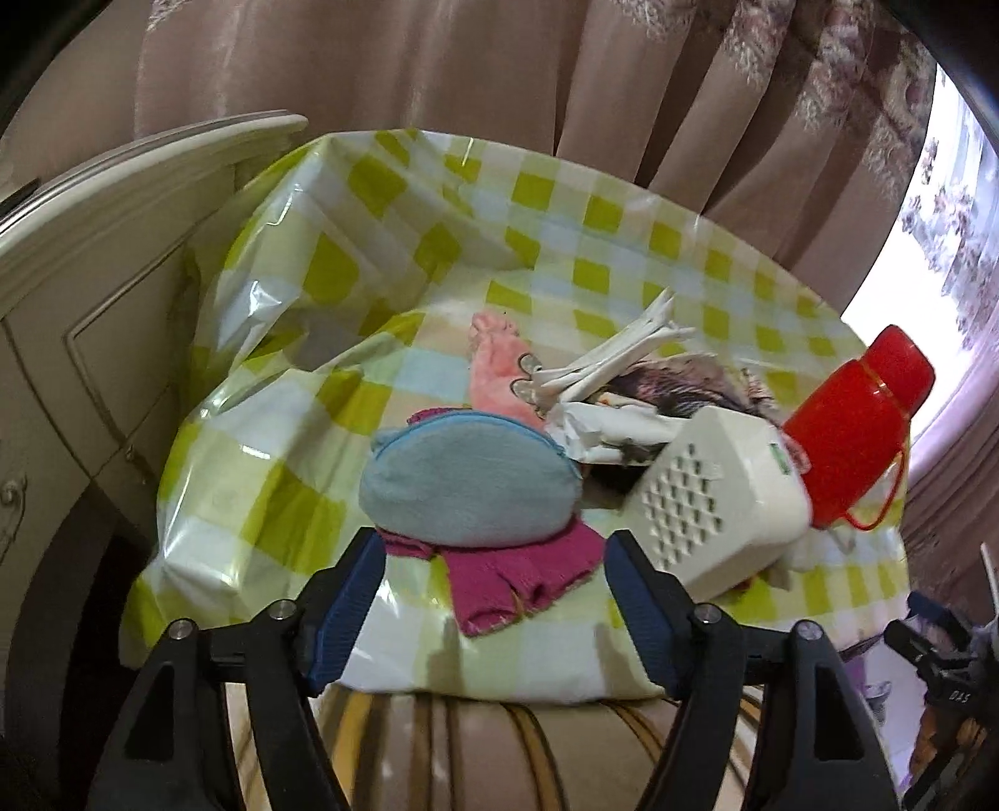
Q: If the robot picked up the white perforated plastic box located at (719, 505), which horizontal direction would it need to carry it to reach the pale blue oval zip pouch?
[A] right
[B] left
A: B
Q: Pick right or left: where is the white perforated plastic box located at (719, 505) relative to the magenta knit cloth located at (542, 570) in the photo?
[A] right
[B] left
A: A
